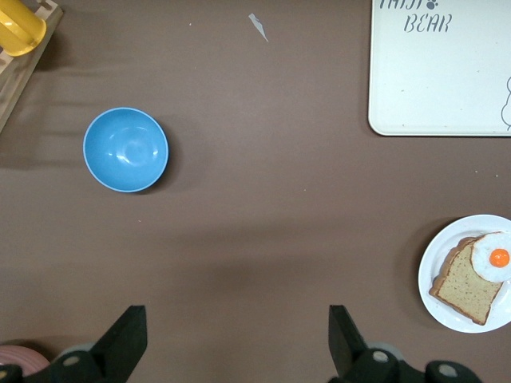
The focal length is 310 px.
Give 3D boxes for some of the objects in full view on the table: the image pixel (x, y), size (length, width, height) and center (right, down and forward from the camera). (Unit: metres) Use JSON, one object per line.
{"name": "blue bowl", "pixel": [125, 149], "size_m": [0.131, 0.125, 0.050], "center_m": [-0.210, -0.068, 0.519]}

